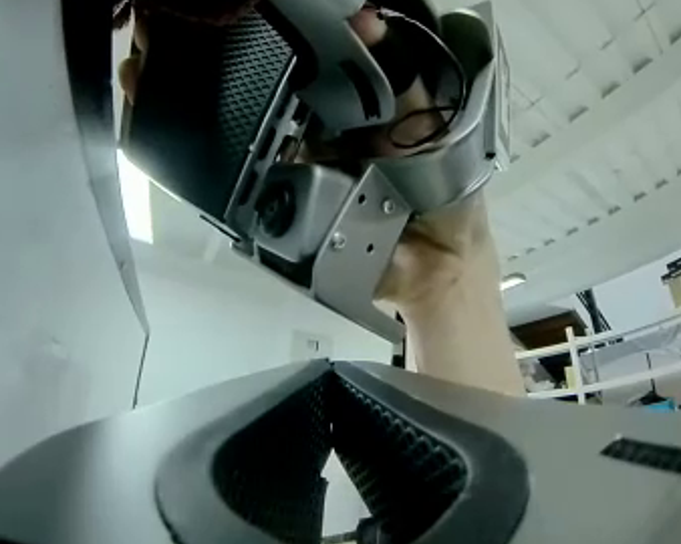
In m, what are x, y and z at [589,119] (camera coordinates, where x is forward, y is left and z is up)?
(1.258, -1.387, 0.762)

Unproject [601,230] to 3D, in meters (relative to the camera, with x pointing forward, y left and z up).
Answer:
(2.439, -2.538, 0.280)

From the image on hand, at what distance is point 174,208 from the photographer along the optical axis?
2.372m

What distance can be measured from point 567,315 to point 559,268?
2.141 metres

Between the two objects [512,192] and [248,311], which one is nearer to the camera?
[512,192]

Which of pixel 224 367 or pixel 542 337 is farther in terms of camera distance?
pixel 542 337

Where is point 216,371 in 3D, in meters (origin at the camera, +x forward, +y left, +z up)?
(2.762, 1.136, -0.960)

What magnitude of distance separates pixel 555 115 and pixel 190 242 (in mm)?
3199

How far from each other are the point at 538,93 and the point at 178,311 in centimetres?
324.3

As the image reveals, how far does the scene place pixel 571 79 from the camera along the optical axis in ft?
3.592

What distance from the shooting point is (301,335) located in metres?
3.127

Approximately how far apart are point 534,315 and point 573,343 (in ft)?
7.497

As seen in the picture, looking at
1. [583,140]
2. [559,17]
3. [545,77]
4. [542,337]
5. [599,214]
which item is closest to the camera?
[559,17]

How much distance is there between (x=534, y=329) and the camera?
489.3 centimetres

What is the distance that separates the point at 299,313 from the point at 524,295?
2681mm

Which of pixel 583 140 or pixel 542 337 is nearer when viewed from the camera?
pixel 583 140

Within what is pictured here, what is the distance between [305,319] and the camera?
320.5cm

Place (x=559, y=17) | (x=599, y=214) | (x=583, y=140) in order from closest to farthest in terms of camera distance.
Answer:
(x=559, y=17) → (x=583, y=140) → (x=599, y=214)

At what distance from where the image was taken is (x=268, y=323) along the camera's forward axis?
3131mm

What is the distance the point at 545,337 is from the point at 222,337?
16.331 feet

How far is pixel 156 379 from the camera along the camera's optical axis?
8.182 ft

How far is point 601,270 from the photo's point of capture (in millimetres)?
2787

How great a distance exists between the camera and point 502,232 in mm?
2609
